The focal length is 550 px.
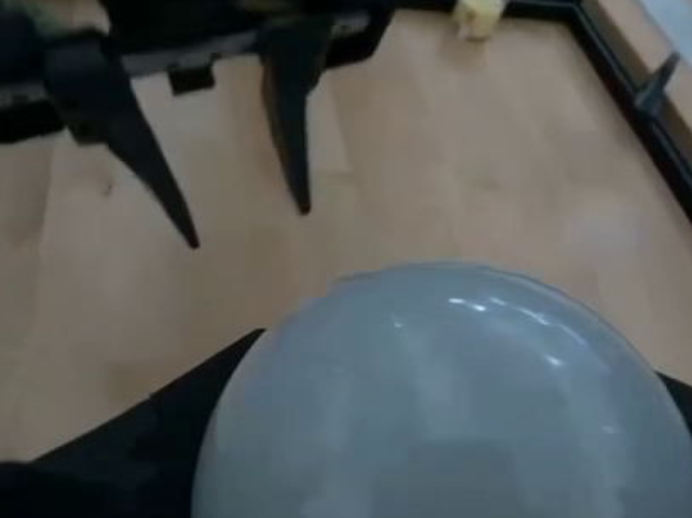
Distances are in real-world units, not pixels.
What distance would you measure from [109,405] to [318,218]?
0.584ft

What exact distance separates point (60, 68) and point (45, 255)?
0.176 meters

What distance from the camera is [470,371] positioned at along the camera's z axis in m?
0.066

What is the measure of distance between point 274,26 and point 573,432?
0.683 feet

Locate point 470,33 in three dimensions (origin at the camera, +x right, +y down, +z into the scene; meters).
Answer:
(0.122, -0.222, 0.537)

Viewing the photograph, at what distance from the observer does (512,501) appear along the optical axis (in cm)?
6.1

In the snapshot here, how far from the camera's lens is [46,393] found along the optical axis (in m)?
0.299

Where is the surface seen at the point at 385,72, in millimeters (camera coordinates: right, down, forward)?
(35, -167, 492)

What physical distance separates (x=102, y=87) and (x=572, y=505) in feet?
0.680

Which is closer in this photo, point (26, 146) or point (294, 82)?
point (294, 82)

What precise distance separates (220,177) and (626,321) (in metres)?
0.307

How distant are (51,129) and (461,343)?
23.0cm

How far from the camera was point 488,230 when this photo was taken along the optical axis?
1.356 feet

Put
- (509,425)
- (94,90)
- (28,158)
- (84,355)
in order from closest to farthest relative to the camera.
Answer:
1. (509,425)
2. (94,90)
3. (84,355)
4. (28,158)

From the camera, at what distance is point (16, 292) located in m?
0.326

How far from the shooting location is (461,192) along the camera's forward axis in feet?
1.408

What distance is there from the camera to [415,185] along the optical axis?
42.5 cm

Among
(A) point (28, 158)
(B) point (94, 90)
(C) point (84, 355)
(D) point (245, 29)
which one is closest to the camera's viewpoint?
(B) point (94, 90)

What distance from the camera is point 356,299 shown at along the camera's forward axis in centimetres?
7.6

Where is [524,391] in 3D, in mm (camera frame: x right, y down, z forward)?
(21, 16, 65)

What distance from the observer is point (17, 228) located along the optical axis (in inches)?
13.72

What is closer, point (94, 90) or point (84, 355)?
point (94, 90)

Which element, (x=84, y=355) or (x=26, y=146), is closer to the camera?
(x=84, y=355)
